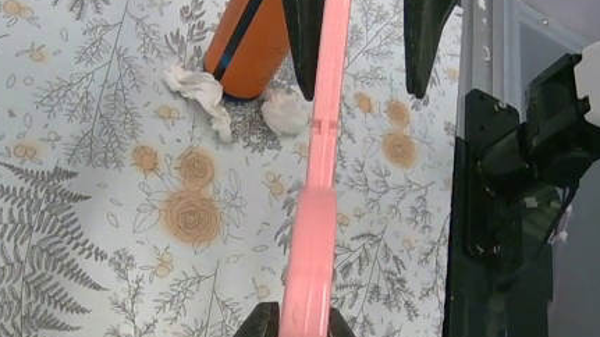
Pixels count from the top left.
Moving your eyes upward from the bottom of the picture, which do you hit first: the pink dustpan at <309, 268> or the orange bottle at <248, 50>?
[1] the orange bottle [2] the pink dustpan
[2]
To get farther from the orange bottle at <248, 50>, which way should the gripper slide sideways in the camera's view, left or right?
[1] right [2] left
[1]
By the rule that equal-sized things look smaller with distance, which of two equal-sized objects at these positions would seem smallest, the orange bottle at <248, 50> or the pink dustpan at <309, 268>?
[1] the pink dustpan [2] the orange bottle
[2]
